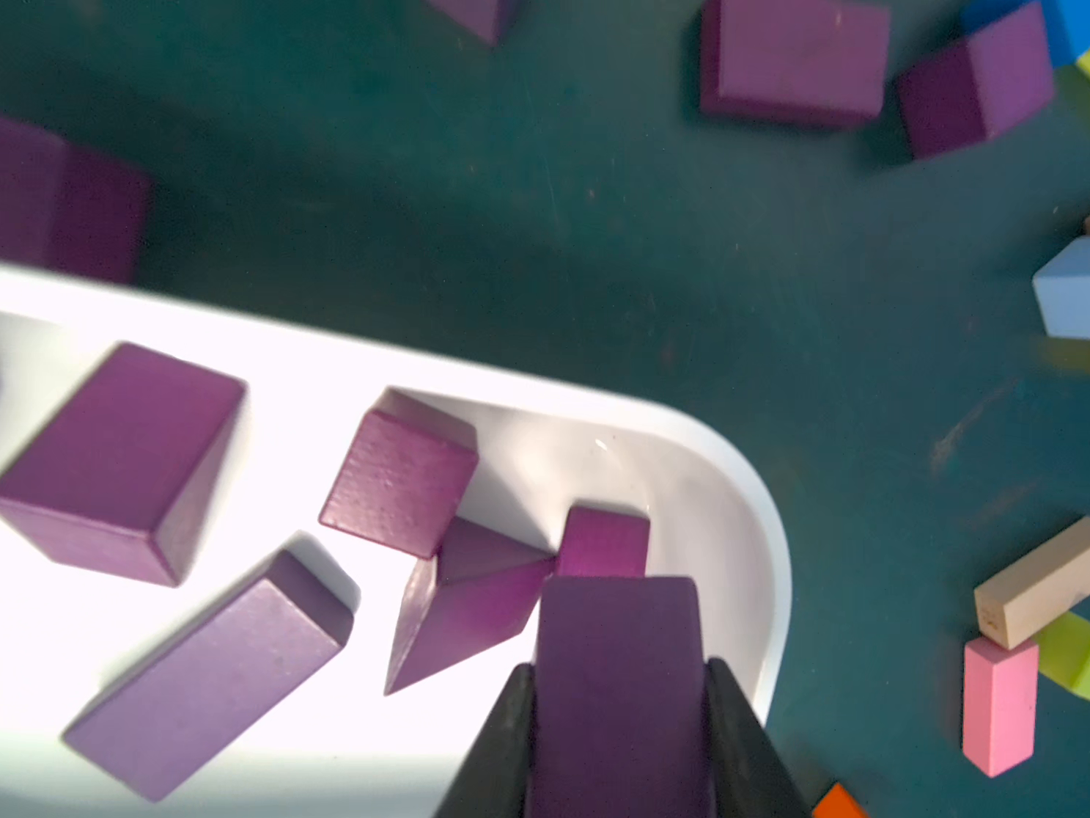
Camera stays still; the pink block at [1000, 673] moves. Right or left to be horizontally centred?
left
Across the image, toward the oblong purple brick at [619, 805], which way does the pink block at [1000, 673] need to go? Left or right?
left
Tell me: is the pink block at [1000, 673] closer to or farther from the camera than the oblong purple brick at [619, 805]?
farther
